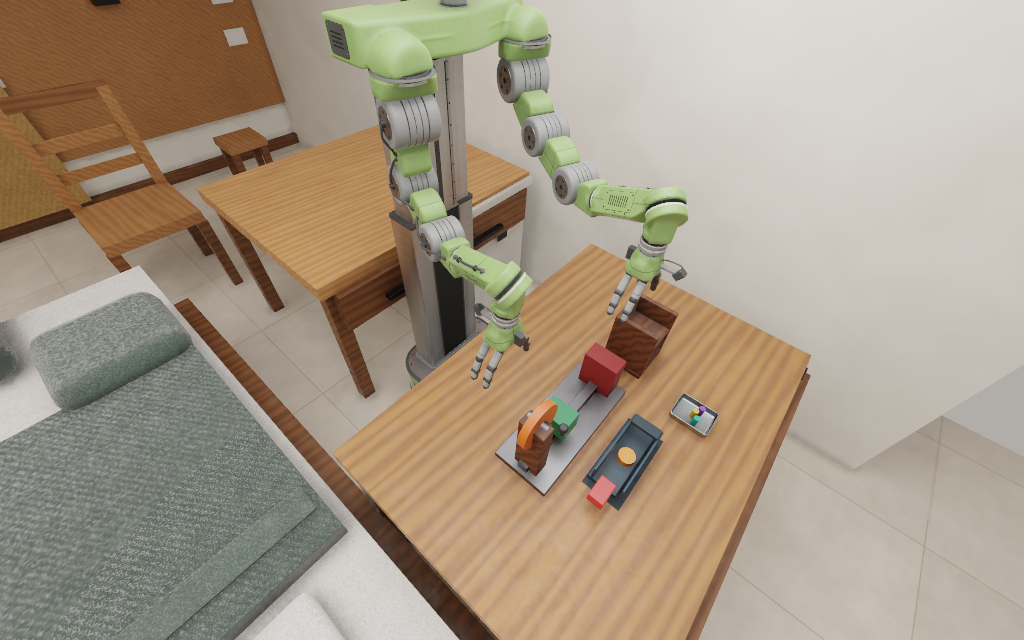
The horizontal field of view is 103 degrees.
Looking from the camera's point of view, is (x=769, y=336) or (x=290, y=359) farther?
(x=290, y=359)

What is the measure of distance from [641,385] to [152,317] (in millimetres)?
1574

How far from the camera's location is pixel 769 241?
1557 millimetres

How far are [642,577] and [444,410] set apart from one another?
0.61m

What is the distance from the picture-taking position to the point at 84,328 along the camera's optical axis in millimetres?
1293

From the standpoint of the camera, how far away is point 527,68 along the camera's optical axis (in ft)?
3.49

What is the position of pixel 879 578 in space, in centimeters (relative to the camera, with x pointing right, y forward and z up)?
(141.5, 158.1, -99.5)

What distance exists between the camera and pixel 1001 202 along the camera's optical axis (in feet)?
3.65

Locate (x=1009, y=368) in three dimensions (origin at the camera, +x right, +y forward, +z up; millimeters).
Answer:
(1568, 1294, -153)

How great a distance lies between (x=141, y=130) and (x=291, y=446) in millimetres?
3120

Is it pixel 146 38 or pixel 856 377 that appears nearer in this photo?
pixel 856 377

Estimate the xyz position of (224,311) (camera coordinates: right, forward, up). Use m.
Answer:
(-1.642, 2.346, 0.049)

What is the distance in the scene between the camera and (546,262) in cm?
245.0

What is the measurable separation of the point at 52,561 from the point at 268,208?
130.2 centimetres

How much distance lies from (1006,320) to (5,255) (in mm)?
4872

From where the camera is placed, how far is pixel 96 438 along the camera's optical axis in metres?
1.12

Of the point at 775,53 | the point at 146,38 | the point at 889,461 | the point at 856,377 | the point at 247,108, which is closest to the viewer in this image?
the point at 775,53

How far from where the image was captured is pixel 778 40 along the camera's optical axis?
4.032ft

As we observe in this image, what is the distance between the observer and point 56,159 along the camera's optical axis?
2615 mm

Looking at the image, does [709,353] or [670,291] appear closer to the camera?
[709,353]

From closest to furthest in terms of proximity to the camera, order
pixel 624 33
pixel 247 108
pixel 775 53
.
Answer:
pixel 775 53 → pixel 624 33 → pixel 247 108

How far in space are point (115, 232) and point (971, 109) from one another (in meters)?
3.25

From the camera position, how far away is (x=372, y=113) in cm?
278.1
